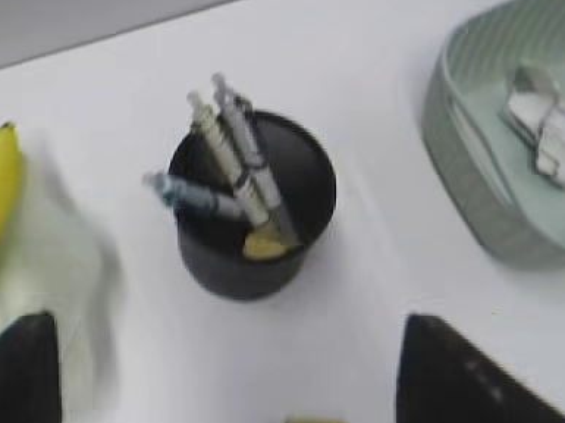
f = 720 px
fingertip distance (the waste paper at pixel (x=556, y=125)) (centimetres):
38.9
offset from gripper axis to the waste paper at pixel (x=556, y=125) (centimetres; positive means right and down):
20.6, 5.7
